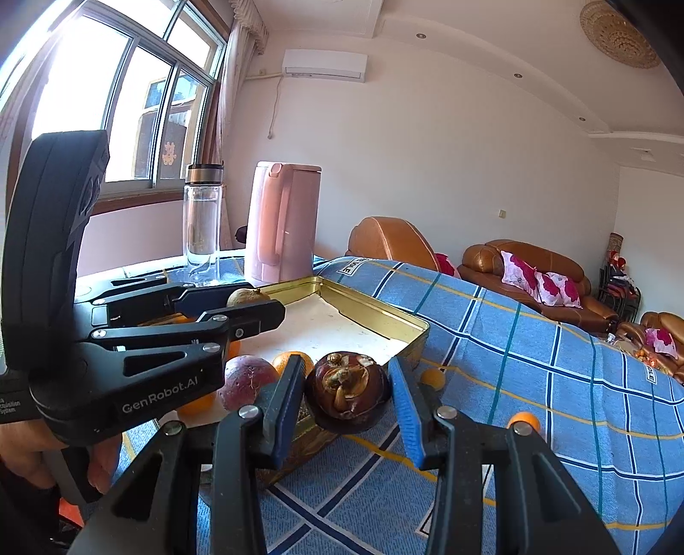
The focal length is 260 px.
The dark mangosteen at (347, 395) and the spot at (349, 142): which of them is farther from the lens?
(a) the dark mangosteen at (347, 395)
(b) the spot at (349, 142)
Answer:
(b)
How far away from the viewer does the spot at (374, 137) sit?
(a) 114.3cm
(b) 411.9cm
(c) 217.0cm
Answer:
(c)
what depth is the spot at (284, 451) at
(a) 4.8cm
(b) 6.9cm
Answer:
(b)
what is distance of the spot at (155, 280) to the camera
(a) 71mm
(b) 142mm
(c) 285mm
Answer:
(b)
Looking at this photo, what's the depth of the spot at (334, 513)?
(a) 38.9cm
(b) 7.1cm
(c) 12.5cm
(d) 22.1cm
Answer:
(c)
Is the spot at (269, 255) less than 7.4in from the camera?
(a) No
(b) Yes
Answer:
(a)
